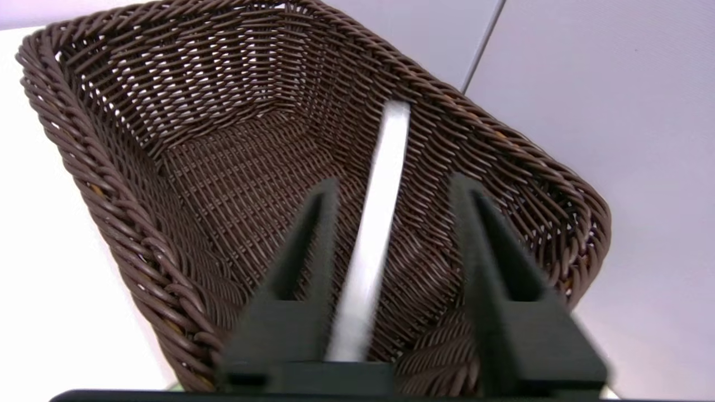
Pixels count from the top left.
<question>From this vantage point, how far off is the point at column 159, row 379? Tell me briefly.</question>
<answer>7.5 inches.</answer>
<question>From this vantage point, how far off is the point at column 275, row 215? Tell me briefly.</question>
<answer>10.2 inches.</answer>
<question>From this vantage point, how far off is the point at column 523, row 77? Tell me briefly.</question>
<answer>7.9 inches.</answer>
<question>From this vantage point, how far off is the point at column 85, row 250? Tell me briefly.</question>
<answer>9.1 inches.</answer>
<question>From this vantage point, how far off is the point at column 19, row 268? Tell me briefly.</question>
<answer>8.5 inches.</answer>
